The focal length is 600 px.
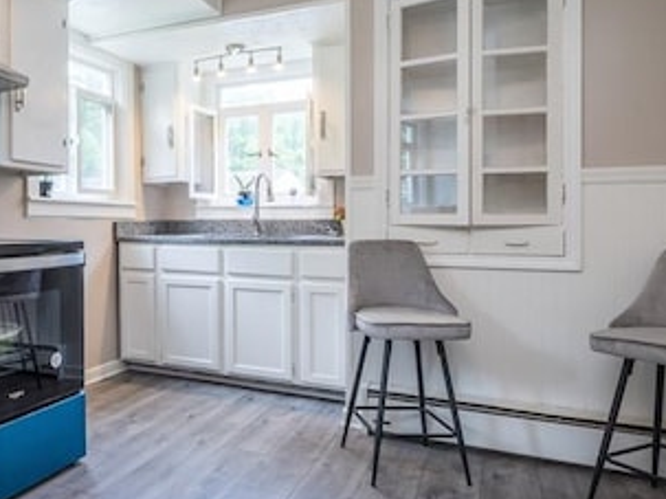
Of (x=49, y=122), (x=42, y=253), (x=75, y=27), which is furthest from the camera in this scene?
(x=75, y=27)

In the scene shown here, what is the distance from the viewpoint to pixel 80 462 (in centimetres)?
229

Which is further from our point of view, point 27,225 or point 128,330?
point 128,330

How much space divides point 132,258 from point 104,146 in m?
0.78

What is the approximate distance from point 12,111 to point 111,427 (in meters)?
1.56

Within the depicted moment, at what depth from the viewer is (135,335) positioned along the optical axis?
3.72 m

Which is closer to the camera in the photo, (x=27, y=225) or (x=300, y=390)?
(x=27, y=225)

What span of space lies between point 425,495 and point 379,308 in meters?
0.77

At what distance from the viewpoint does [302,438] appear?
2825 millimetres

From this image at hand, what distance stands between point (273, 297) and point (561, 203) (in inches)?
58.2

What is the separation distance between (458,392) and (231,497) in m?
1.29

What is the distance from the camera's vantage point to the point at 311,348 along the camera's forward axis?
3.39 metres

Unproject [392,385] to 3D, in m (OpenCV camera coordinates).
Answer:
(0.26, 0.67, 3.07)

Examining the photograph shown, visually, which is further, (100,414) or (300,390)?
(300,390)

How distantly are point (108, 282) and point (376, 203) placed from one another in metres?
1.81

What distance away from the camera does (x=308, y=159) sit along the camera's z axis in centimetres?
408

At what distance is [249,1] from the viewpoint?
3320 mm

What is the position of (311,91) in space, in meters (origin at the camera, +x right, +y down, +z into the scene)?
(-0.19, -1.05, 4.12)

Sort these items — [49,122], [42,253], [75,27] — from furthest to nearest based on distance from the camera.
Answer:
[75,27], [49,122], [42,253]

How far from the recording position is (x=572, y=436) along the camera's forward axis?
2807mm

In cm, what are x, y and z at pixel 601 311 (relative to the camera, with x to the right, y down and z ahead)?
(107, 26, 285)

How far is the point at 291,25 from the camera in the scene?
3.47m

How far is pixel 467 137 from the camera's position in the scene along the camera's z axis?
2947 millimetres
